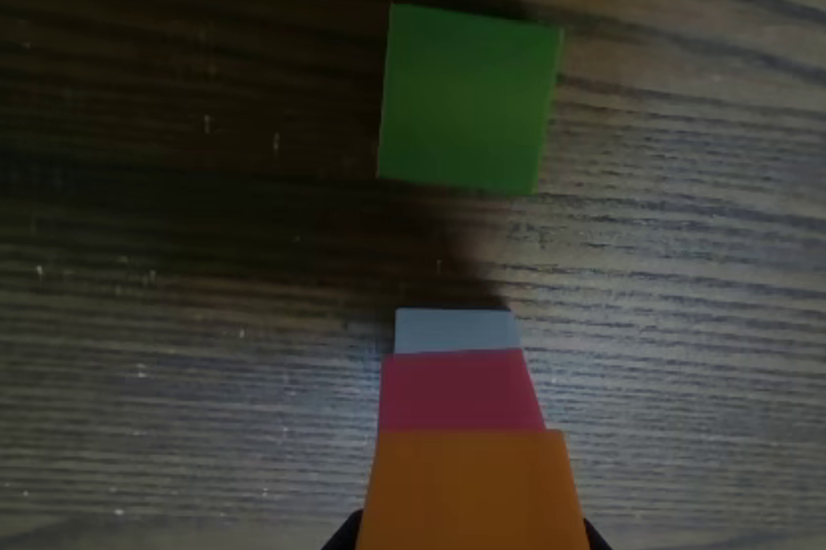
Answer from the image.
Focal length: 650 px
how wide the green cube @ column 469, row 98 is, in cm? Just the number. 2.6
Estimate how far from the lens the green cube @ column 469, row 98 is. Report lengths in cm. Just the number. 9.8
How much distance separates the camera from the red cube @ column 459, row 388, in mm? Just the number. 107
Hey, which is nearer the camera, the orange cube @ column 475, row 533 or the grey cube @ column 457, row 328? orange cube
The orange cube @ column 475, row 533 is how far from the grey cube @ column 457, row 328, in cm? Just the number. 6.4
